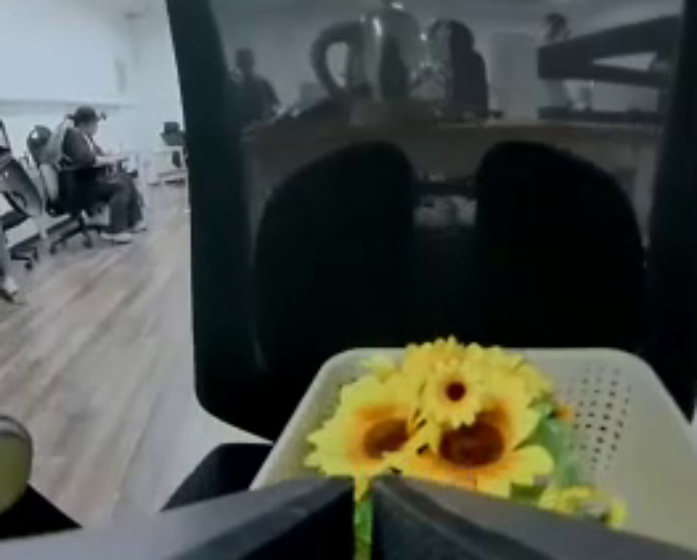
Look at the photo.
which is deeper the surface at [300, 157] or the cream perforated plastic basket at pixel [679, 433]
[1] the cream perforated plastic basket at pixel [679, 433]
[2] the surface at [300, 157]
[2] the surface at [300, 157]
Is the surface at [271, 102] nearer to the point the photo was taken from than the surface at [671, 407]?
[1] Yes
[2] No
[2] No
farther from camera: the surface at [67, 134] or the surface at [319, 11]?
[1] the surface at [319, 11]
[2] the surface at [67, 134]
[2] the surface at [67, 134]
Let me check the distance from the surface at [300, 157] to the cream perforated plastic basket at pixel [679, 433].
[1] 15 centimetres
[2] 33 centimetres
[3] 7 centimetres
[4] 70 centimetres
[2] 33 centimetres
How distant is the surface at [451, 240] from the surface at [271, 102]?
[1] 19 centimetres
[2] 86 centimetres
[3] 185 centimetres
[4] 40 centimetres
[1] 19 centimetres
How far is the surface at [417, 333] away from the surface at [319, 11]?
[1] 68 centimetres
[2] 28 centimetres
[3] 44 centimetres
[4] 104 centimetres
[2] 28 centimetres
